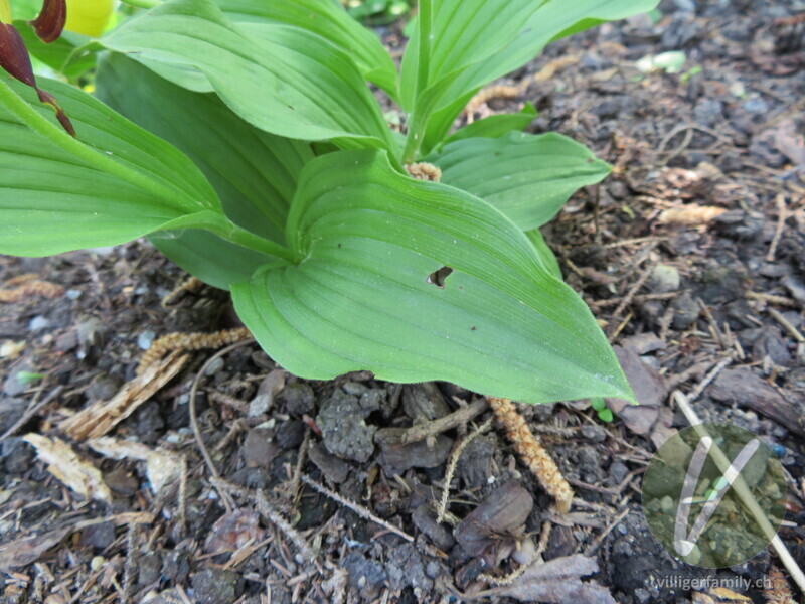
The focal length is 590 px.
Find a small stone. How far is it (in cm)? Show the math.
Position in the image: (347, 426)
Edges: (336, 390), (359, 461)
Span in pixels = sqrt((359 - 336)**2 + (461 - 390)**2) = 75 px
Physical span ~ 2.5 cm
Depth = focal length * physical span / span in pixels = 590 * 2.5 / 75 = 19.7 cm
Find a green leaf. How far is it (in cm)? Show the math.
Position in the image: (411, 313)
Edges: (290, 241), (628, 386)
Span in pixels = sqrt((628 - 290)**2 + (386 - 241)**2) = 368 px
Physical span ~ 10.8 cm
Depth = focal length * physical span / span in pixels = 590 * 10.8 / 368 = 17.3 cm
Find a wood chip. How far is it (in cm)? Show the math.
Position in the image: (123, 400)
Edges: (70, 436), (188, 355)
Span in pixels = sqrt((188 - 70)**2 + (436 - 355)**2) = 143 px
Physical span ~ 5.3 cm
Depth = focal length * physical span / span in pixels = 590 * 5.3 / 143 = 21.9 cm
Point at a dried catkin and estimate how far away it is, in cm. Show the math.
Position in the image: (532, 452)
Edges: (494, 397), (570, 508)
Span in pixels = sqrt((570 - 494)**2 + (508 - 397)**2) = 135 px
Physical span ~ 4.4 cm
Depth = focal length * physical span / span in pixels = 590 * 4.4 / 135 = 19.2 cm
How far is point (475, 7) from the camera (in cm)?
20.6
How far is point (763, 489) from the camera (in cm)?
18.3
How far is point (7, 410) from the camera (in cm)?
22.6
